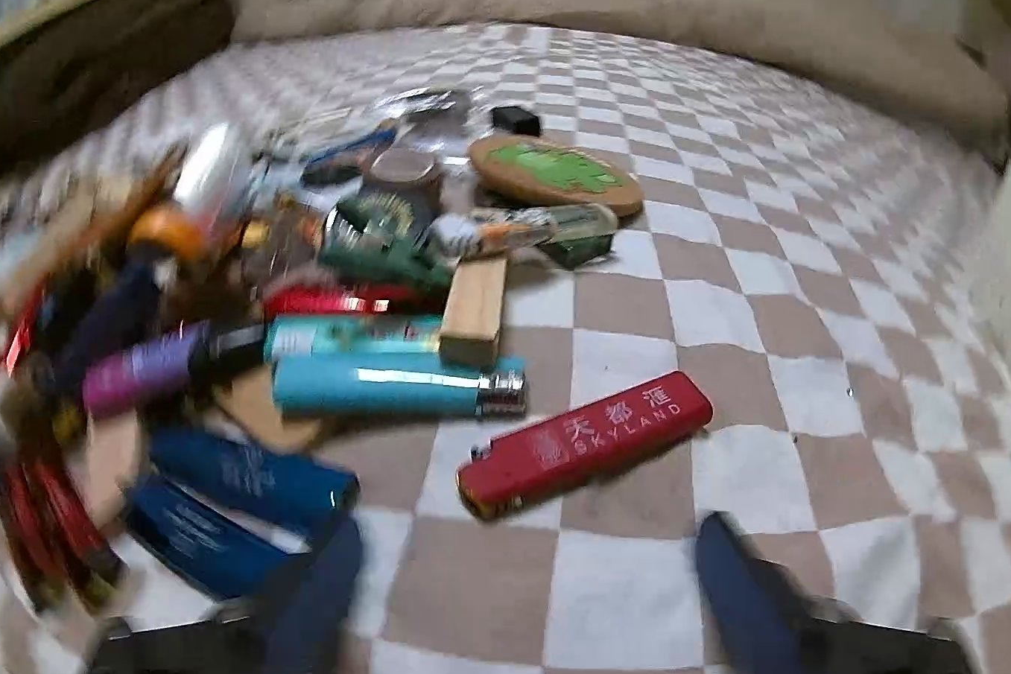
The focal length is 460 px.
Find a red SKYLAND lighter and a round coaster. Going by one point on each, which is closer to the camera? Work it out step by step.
Red SKYLAND lighter: pixel (587, 445), depth ≈ 12.6 cm
Round coaster: pixel (557, 173), depth ≈ 21.4 cm
Comparison: 12.6 < 21.4
Answer: red SKYLAND lighter
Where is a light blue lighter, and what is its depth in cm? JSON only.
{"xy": [393, 393], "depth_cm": 13.4}
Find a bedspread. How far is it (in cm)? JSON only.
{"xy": [751, 326], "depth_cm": 17.4}
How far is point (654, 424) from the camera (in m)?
0.131
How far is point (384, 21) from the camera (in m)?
0.682
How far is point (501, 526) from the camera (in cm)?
11.7
